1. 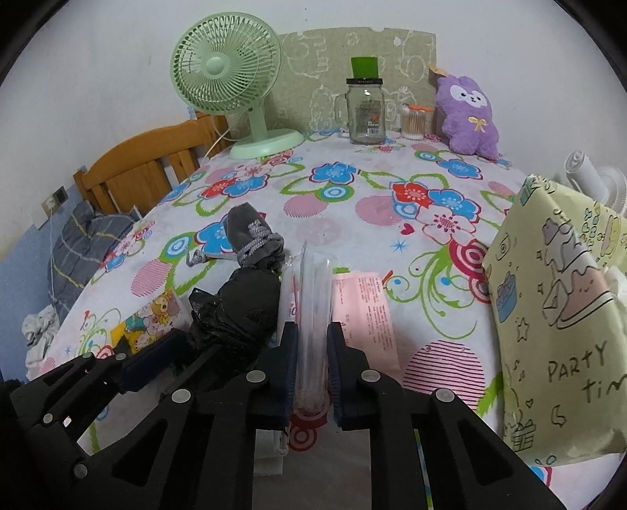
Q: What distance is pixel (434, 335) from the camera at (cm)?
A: 14.4cm
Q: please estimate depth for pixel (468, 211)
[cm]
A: 23.7cm
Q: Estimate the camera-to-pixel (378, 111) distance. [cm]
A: 37.3cm
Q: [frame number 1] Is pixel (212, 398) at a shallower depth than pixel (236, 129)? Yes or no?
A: yes
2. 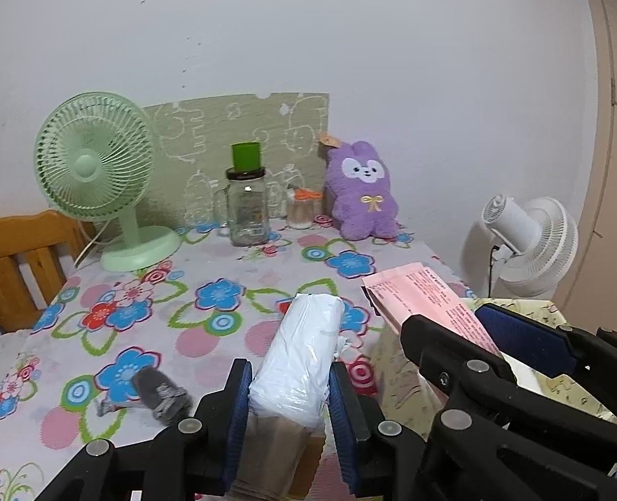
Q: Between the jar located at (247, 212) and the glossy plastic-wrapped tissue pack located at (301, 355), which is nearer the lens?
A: the glossy plastic-wrapped tissue pack
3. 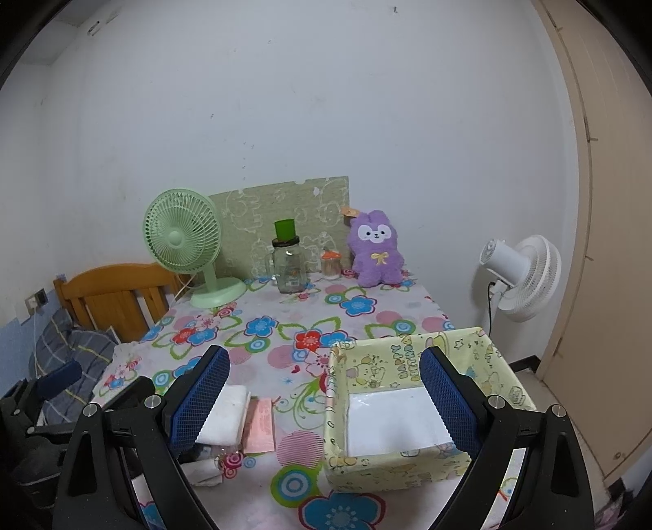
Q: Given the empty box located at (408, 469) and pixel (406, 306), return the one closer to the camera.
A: the empty box located at (408, 469)
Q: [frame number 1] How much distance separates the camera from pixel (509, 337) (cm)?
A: 10.7cm
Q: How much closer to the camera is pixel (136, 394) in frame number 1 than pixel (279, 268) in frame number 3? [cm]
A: 50.4cm
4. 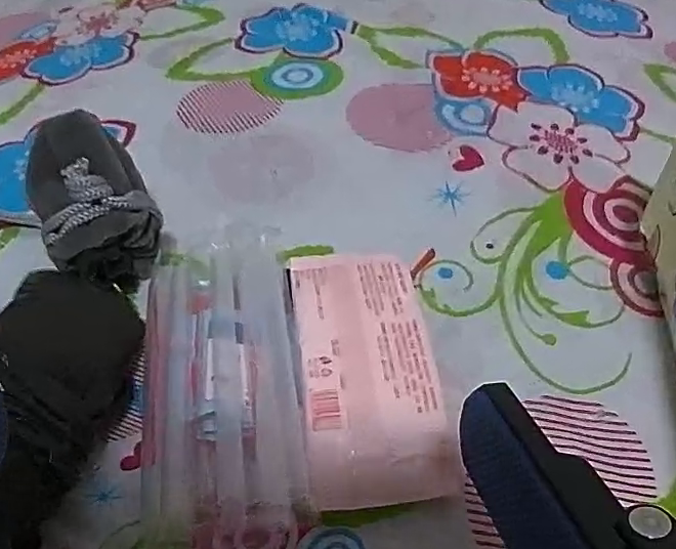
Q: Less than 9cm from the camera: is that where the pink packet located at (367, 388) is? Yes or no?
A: no
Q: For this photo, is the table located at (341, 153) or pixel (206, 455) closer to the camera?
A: pixel (206, 455)
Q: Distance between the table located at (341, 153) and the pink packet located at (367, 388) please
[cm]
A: 12.9cm
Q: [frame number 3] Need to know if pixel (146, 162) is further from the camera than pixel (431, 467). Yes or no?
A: yes
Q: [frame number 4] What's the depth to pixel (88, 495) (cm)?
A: 15.7cm
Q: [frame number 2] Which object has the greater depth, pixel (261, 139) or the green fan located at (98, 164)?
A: pixel (261, 139)
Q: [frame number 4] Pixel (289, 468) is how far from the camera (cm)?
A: 15.6cm
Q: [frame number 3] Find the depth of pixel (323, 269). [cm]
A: 71.3cm
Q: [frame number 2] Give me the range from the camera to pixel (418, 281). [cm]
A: 14.6cm
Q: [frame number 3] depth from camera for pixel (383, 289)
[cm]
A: 62.0cm
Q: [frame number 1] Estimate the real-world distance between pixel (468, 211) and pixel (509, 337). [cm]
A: 18.3cm
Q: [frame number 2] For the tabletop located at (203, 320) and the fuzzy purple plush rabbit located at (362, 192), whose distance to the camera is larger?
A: the fuzzy purple plush rabbit
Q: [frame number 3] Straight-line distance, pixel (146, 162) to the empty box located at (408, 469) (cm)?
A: 98.4cm
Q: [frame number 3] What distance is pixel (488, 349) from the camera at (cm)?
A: 24.2cm
